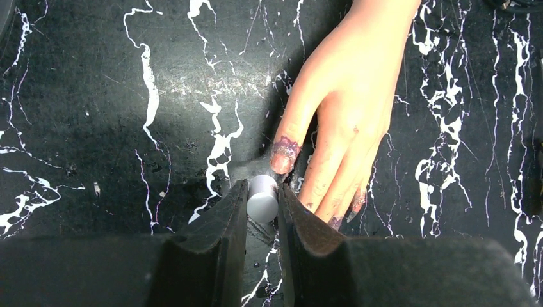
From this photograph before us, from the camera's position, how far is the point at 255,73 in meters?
0.189

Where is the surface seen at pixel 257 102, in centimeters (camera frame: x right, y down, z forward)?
(-0.7, -3.7, 19.2)

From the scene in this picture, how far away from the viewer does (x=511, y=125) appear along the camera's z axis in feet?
0.946

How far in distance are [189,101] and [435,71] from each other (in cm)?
21.5

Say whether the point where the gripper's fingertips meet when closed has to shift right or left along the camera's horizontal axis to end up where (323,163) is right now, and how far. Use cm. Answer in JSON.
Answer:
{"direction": "right", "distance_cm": 3.9}

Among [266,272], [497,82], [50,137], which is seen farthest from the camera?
[497,82]

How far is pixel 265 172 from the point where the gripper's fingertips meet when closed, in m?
0.051

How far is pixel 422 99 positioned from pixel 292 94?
0.463 feet

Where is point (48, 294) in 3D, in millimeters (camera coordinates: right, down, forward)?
(-23, 15, 29)

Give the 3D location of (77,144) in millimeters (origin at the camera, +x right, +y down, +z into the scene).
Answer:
(-109, -7, 158)

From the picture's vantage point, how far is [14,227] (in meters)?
0.153

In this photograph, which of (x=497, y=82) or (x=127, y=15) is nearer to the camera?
(x=127, y=15)

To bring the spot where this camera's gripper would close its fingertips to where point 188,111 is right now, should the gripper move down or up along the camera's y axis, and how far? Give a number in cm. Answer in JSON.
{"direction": "up", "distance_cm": 4.6}

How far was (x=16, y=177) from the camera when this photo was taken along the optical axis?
0.150m

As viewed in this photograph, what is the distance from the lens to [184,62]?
173mm

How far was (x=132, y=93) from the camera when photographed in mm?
165

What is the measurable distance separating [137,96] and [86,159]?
48mm

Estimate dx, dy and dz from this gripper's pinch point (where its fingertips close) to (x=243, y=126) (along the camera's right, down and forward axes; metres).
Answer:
(-0.014, -0.038, 0.041)

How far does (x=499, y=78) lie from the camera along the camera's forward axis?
0.272 metres

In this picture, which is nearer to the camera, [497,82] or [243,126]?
[243,126]

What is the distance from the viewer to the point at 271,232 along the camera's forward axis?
0.680 ft

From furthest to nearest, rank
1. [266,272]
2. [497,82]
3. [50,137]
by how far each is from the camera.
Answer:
[497,82] → [266,272] → [50,137]

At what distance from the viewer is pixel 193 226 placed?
86 mm

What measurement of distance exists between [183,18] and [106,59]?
2.03 inches

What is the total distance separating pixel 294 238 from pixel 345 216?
16.3 centimetres
